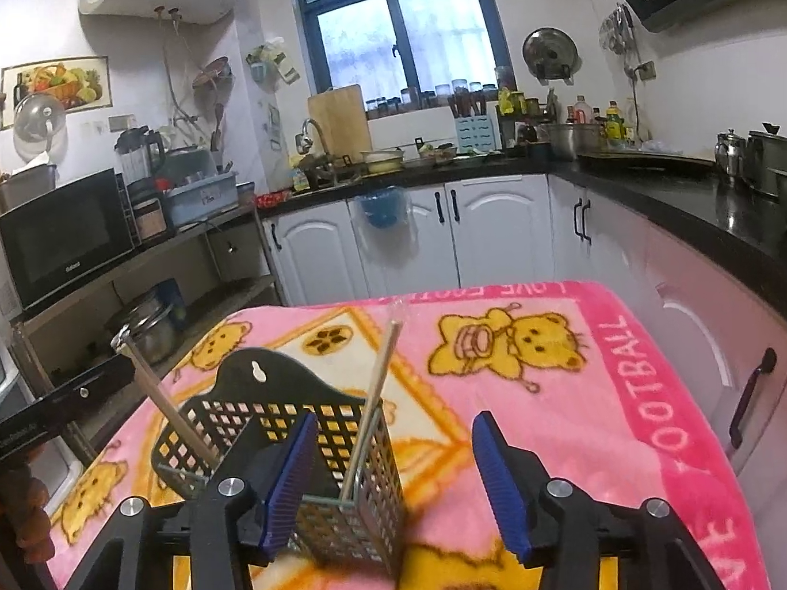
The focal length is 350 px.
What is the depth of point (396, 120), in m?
1.672
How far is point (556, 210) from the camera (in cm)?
117.2
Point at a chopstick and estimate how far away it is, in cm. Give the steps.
Location: (380, 370)
Edges: (341, 500), (396, 319)
Size in pixels = sqrt((396 - 341)**2 + (500 - 319)**2) = 189 px
Physical size ~ 10.9 cm
Distance = focal length * physical size / size in pixels = 350 * 10.9 / 189 = 20.2 cm
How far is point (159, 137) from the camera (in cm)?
90.4
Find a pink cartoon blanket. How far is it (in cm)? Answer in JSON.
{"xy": [575, 383], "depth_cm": 36.3}
